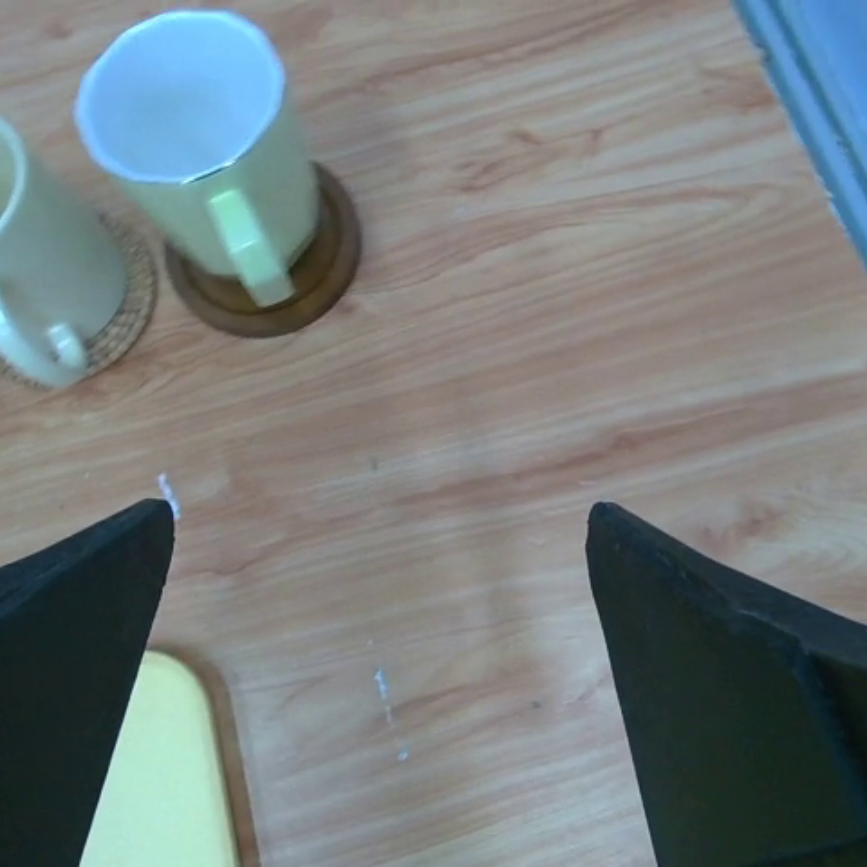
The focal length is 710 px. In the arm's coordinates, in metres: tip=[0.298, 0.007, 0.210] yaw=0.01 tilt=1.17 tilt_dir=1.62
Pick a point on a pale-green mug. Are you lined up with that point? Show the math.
Pale-green mug: pixel (195, 129)
Going straight down, the gripper lands at: (434, 589)
Offset right in the image ≈ -0.098 m
Offset up in the image ≈ 0.193 m
Image right, in the arm's axes = (cos(yaw), sin(yaw)) = (cos(0.01), sin(0.01)) = (1.000, 0.010)
Image up, in the arm's axes = (-sin(yaw), cos(yaw)) = (-0.010, 1.000)
Move = offset right × image right + offset up × image up = -0.098 × (1.000, 0.010) + 0.193 × (-0.010, 1.000) = (-0.100, 0.192) m
New position = tip + move = (0.298, 0.007) + (-0.100, 0.192) = (0.198, 0.199) m
Distance to move = √((-0.100)² + 0.192²) = 0.216 m
Lined up (within 0.02 m)? 0.216 ≥ 0.02, so no
